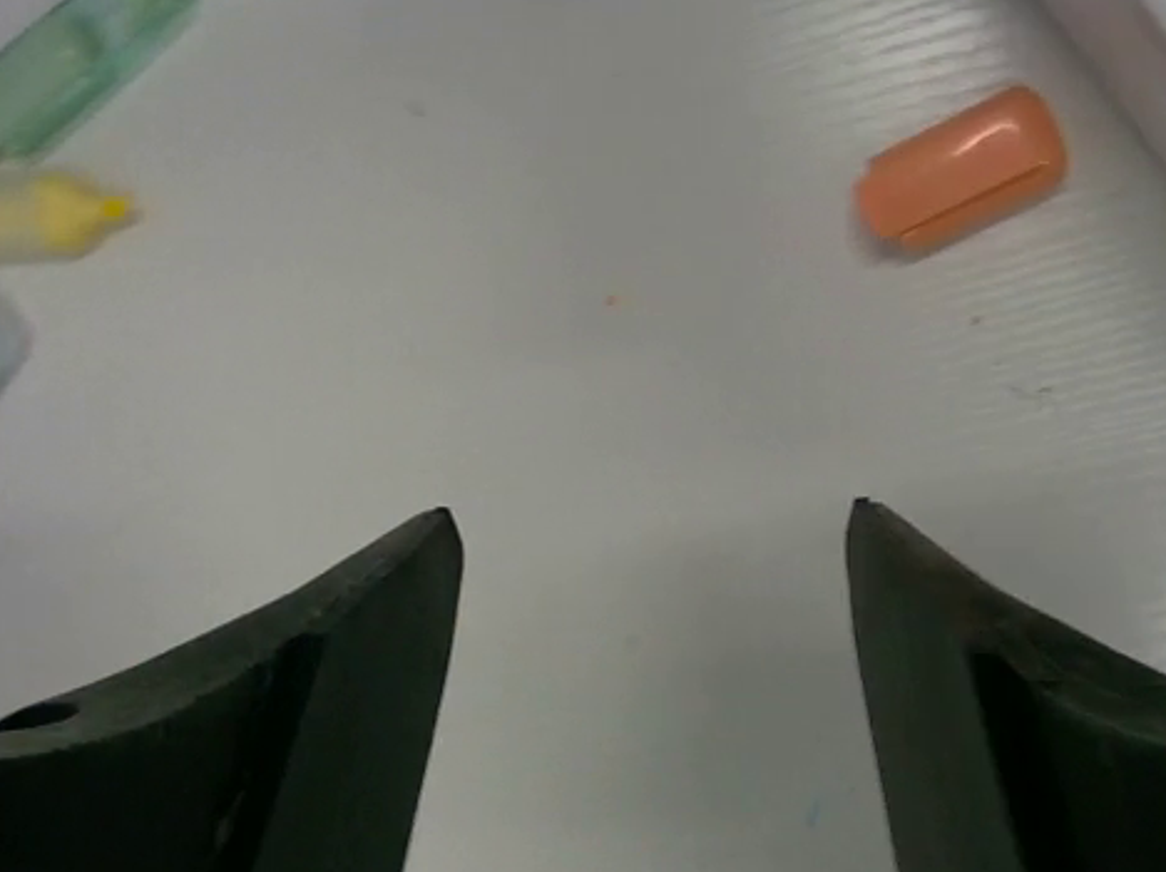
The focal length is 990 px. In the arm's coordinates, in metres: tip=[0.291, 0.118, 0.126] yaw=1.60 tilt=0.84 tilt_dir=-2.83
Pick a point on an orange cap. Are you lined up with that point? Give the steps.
Orange cap: at (983, 165)
Going straight down, the gripper lands at: (790, 447)
Error right in the picture ≈ 0.047 m
Error up in the picture ≈ 0.065 m
Picture right, in the arm's axes = (cos(yaw), sin(yaw)) = (cos(1.60), sin(1.60)) = (-0.029, 1.000)
Picture up, in the arm's axes = (-sin(yaw), cos(yaw)) = (-1.000, -0.029)
Move = error right × picture right + error up × picture up = 0.047 × (-0.029, 1.000) + 0.065 × (-1.000, -0.029) = (-0.066, 0.045) m
New position = tip + move = (0.291, 0.118) + (-0.066, 0.045) = (0.225, 0.163) m
Length of the move = √((-0.066)² + 0.045²) = 0.080 m
Lined up (within 0.02 m)? 0.080 ≥ 0.02, so no
